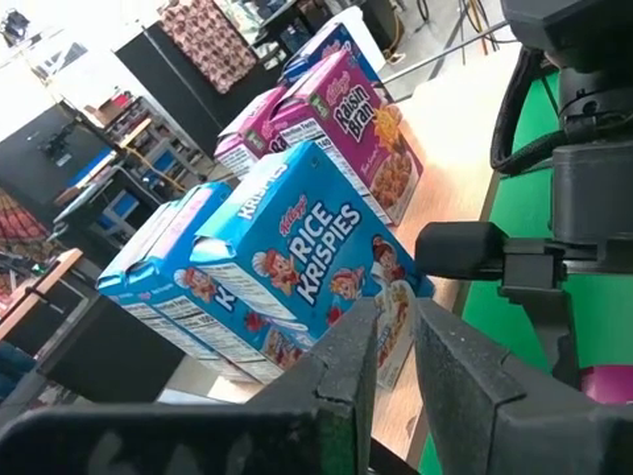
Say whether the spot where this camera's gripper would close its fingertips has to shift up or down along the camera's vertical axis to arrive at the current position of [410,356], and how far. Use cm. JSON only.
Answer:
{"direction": "down", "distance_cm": 4.6}

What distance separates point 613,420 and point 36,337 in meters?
3.094

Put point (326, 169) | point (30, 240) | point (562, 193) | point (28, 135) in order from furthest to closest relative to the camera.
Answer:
1. point (30, 240)
2. point (28, 135)
3. point (326, 169)
4. point (562, 193)

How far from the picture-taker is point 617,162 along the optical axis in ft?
0.400

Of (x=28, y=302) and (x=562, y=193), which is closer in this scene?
(x=562, y=193)

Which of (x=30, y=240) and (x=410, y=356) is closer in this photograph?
(x=410, y=356)

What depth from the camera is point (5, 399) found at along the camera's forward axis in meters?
2.579

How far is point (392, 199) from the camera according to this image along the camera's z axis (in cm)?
32.8

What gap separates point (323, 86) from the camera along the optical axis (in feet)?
0.961

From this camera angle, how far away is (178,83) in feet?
17.396

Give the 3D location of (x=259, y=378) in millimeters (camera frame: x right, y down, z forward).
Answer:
(-38, 94, 289)

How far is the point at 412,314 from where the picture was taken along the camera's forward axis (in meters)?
0.238

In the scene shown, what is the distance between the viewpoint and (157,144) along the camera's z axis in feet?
17.017

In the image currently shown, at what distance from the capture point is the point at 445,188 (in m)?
0.327

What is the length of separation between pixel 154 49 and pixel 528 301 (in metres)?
5.785

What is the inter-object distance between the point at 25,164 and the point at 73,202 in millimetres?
372

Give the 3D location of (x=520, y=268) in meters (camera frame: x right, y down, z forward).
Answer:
(0.092, 0.014, 0.185)

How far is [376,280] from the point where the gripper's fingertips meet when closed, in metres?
0.116

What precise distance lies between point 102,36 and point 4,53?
90.6 centimetres

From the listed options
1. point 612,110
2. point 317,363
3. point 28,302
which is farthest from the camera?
point 28,302

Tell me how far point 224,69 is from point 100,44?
140.8 cm

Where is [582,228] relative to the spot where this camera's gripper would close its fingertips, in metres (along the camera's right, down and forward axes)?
(0.071, -0.023, 0.030)

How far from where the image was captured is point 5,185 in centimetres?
303.9

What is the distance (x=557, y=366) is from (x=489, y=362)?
0.482 feet

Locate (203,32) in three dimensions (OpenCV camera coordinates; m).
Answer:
(-1.383, -2.546, 5.451)

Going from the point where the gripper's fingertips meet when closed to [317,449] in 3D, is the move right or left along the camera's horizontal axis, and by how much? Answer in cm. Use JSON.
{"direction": "left", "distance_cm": 2.0}

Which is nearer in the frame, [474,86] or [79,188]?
[474,86]
